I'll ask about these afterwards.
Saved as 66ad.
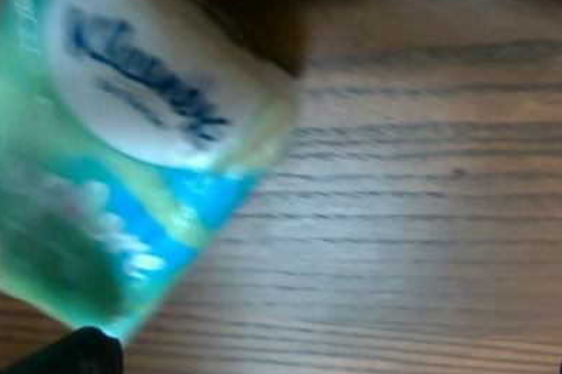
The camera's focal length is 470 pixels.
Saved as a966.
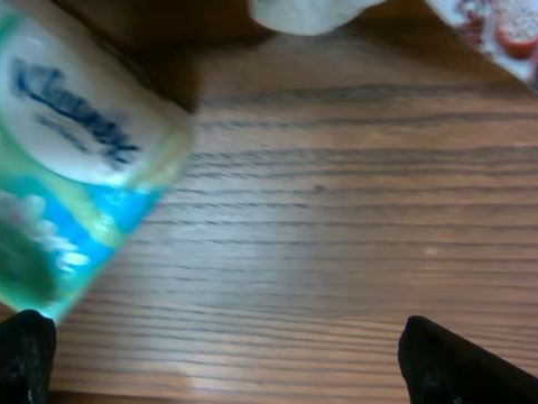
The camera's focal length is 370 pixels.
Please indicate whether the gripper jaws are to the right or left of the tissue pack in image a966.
Right
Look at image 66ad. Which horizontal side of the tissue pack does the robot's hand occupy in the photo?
Right
